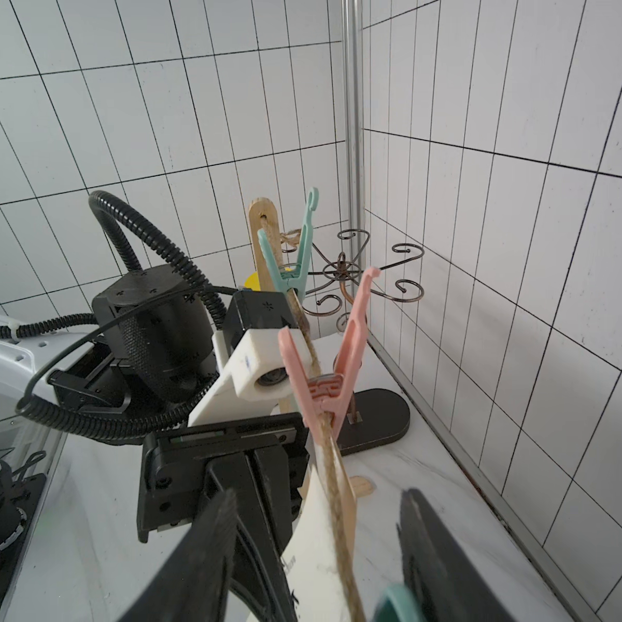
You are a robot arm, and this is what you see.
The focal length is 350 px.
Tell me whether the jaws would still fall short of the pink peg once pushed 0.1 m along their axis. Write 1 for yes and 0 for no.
0
